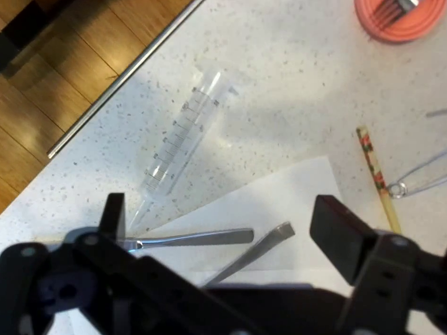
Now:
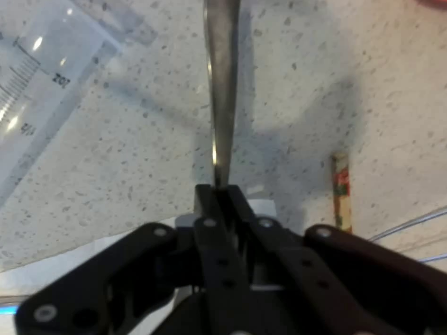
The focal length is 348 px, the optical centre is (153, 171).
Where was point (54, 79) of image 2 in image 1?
[214, 102]
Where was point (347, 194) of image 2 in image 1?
[371, 150]
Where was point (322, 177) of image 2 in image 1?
[353, 144]
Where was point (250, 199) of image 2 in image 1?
[313, 161]
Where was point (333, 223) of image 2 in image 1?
[368, 173]
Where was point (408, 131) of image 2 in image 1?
[398, 109]
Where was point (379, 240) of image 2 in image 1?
[401, 180]
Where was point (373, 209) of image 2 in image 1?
[391, 161]
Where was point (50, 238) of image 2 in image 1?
[203, 197]
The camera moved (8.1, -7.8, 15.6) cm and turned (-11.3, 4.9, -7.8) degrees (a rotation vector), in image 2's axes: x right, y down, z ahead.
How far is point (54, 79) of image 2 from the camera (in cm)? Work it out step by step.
In image 1: (214, 102)
Lens distortion: small
Without the rotation = (214, 102) rotated by (11.3, -4.9, 7.8) degrees = (200, 36)
Disparity in x = 200 − 54 = 146 px
Pixels from centre = 200 − 153 = 47 px
Depth = (focal length × move right − pixels from centre × move ahead) ÷ disparity = (348 × 8.1 − 47 × 15.6) ÷ 146 = (2818.8 − 733.2) ÷ 146 = 2085.6 ÷ 146 = 14.3 cm
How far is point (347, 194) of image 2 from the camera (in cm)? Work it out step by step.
In image 1: (371, 150)
Lens distortion: small
Without the rotation = (371, 150) rotated by (11.3, -4.9, 7.8) degrees = (341, 110)
Disparity in y = 110 − 194 = -84 px
Pixels from centre = 110 − 171 = -61 px
Depth = (focal length × move down − pixels from centre × move ahead) ÷ disparity = (348 × (-7.8) − (-61) × 15.6) ÷ (-84) = (-2714.4 − (-951.6)) ÷ (-84) = -1762.8 ÷ (-84) = 21.0 cm
